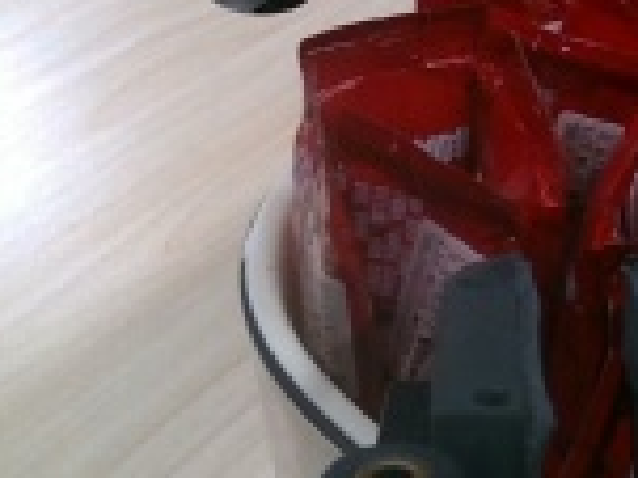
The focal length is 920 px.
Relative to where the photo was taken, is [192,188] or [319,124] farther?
[192,188]

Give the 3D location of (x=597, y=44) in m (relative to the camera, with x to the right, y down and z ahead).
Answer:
(0.037, -0.026, 0.119)

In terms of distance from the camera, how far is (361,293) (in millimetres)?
114

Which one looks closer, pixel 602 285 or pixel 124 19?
pixel 602 285

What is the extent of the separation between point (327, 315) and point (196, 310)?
0.605 ft

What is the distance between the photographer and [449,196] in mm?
109

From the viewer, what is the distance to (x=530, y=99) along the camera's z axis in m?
0.12

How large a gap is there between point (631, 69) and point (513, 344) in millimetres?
57

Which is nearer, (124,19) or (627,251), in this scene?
(627,251)

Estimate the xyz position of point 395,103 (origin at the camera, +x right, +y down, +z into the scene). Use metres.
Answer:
(0.011, -0.018, 0.125)

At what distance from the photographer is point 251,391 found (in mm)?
273

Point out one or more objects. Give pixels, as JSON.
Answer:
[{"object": "red packet", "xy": [585, 420]}]

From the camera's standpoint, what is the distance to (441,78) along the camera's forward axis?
0.416 ft

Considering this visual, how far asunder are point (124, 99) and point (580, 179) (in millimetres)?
268

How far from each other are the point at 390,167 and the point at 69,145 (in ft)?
0.84

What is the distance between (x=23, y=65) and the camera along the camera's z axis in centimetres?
38.4

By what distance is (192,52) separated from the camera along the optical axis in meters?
0.39

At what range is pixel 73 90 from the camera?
37.3 centimetres
